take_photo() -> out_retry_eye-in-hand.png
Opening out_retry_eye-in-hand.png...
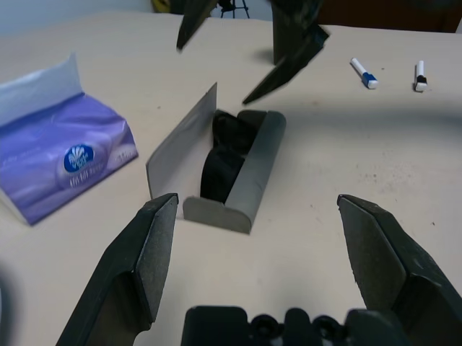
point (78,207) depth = 0.251m
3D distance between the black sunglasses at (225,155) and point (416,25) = 1.838m
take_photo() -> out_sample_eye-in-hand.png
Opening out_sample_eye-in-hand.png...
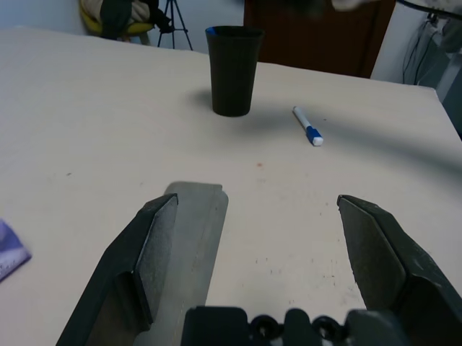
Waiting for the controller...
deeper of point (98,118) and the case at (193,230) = Point (98,118)
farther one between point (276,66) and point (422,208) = Point (276,66)
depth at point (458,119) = 1.348m
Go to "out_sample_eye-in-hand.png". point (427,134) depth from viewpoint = 0.411m
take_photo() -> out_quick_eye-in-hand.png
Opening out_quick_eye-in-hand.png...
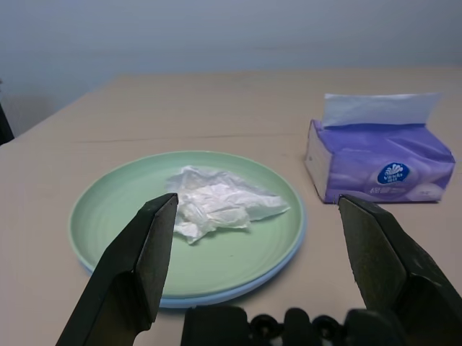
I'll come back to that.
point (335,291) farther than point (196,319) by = 0.138m
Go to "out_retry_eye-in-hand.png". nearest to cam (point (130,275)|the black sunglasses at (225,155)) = Point (130,275)
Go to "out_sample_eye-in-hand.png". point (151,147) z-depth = 0.356m
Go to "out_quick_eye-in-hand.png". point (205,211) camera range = 0.230m
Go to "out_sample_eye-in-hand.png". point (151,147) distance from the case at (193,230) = 0.176m
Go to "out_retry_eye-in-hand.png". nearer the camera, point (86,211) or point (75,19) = Point (86,211)
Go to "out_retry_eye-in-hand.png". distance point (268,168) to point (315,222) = 0.062m
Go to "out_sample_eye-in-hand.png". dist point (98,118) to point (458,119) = 1.593m
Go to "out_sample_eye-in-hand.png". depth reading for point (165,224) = 0.103m
